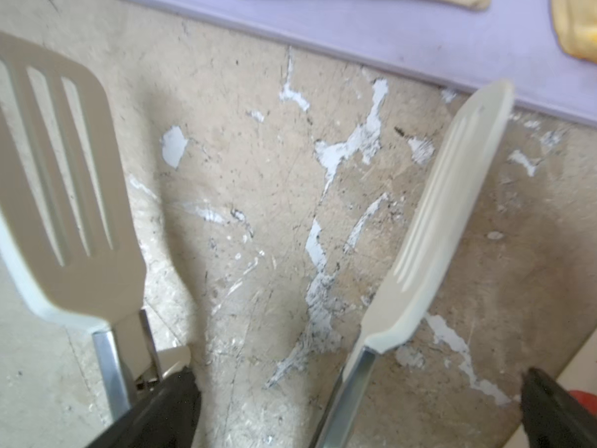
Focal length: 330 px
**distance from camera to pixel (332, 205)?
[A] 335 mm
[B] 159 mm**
B

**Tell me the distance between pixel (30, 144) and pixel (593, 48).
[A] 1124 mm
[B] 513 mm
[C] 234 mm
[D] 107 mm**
C

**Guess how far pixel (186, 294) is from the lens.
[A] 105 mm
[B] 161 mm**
B

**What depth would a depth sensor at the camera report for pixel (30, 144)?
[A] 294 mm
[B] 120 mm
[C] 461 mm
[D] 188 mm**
B

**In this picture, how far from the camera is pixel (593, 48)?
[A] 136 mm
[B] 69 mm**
A

